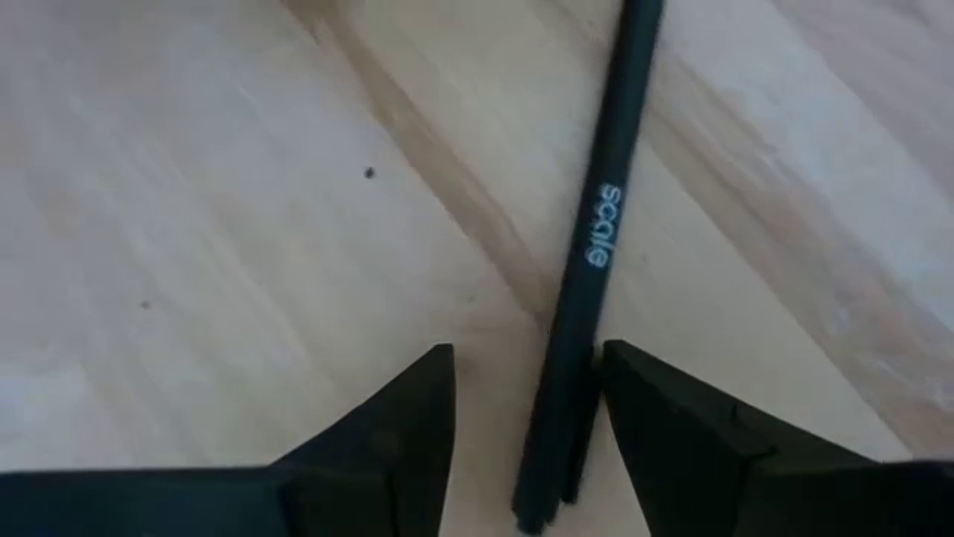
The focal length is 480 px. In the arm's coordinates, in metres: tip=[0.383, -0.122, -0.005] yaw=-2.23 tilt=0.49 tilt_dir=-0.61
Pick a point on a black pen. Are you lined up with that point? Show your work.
Black pen: pixel (588, 284)
Going straight down, the gripper lands at: (525, 356)
Offset right in the picture ≈ 0.014 m
Offset up in the picture ≈ 0.016 m
Picture right, in the arm's axes = (cos(yaw), sin(yaw)) = (cos(-2.23), sin(-2.23)) = (-0.612, -0.790)
Picture up, in the arm's axes = (-sin(yaw), cos(yaw)) = (0.790, -0.612)
Move = offset right × picture right + offset up × picture up = 0.014 × (-0.612, -0.790) + 0.016 × (0.790, -0.612) = (0.004, -0.021) m
New position = tip + move = (0.383, -0.122) + (0.004, -0.021) = (0.387, -0.143) m
Length of the move = √(0.004² + (-0.021)²) = 0.021 m
Lined up (within 0.02 m)? 0.021 ≥ 0.02, so no
